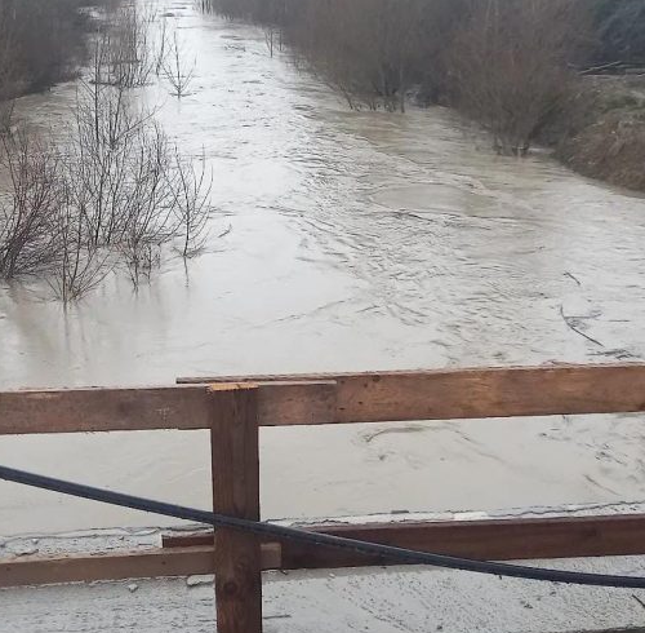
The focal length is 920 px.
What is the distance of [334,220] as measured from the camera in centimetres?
1377

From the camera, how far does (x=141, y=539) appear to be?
3.41 m

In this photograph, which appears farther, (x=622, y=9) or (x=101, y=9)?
(x=101, y=9)

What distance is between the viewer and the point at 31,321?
9.42 metres

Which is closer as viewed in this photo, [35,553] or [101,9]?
[35,553]

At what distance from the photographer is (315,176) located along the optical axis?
16.6 meters

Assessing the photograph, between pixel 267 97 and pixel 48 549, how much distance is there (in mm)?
23107

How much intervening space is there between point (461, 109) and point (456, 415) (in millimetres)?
21405

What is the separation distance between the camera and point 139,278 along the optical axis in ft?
34.9

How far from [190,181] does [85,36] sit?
60.3 ft

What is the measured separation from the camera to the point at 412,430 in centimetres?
723

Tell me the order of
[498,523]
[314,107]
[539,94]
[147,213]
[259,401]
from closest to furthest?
[259,401] → [498,523] → [147,213] → [539,94] → [314,107]

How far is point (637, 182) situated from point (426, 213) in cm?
485

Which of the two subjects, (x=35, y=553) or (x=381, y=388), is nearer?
(x=381, y=388)

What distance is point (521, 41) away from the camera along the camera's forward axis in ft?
65.4

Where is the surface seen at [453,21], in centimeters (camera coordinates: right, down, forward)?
(354, -797, 2494)

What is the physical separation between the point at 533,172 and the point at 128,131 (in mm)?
8650

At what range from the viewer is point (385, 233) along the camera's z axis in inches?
521

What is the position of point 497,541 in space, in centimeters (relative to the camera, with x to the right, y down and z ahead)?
(52, 68, 279)

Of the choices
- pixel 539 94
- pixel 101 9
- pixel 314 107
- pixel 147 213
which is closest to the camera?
pixel 147 213

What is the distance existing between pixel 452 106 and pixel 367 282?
14.7 meters

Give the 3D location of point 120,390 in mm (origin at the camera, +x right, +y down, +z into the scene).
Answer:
(-520, 191, 2357)

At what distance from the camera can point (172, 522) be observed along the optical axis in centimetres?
562
